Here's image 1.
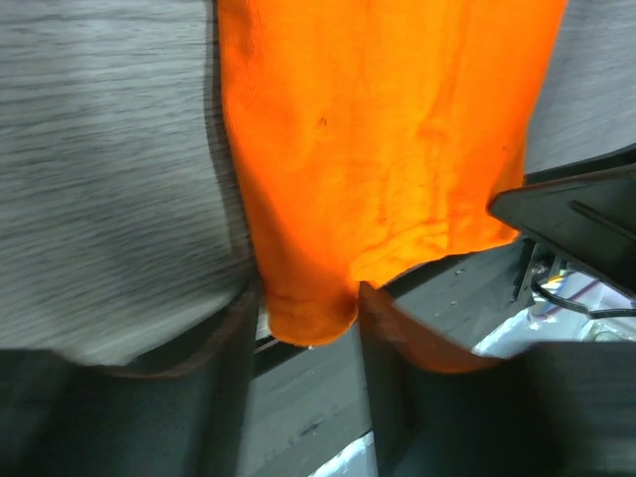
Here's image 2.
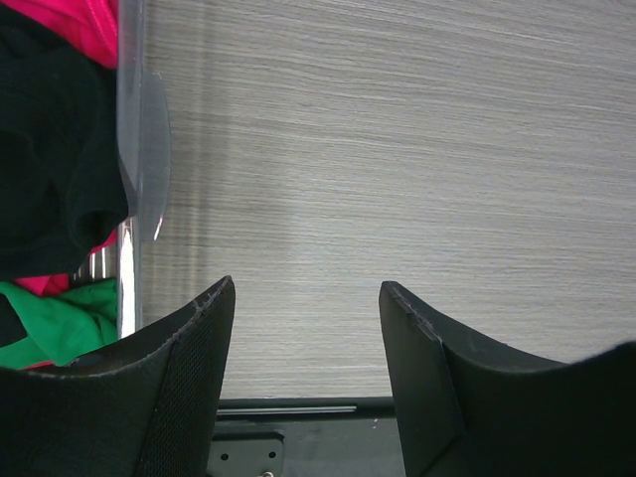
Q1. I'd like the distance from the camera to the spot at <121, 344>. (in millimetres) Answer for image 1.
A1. ~125 mm.

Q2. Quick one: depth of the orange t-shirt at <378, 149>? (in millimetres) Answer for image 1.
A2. ~153 mm.

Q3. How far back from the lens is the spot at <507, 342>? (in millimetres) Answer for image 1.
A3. ~386 mm.

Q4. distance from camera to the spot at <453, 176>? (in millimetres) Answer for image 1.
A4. ~191 mm.

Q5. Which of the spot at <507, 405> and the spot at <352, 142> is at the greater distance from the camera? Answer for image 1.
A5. The spot at <352, 142>.

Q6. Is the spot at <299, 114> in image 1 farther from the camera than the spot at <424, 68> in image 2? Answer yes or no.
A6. No.

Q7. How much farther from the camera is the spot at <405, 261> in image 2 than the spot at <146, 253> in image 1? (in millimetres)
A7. 224 mm.

